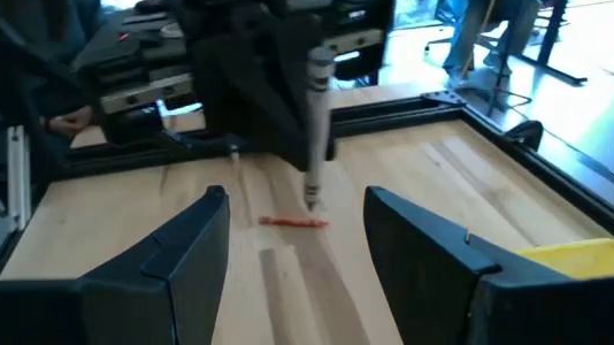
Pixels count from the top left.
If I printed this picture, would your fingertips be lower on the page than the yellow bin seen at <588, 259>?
No.
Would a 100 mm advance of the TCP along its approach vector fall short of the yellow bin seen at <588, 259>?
yes
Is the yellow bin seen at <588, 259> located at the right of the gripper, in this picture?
yes
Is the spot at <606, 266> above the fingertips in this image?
No.
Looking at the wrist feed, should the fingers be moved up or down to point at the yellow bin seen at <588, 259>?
It's down.
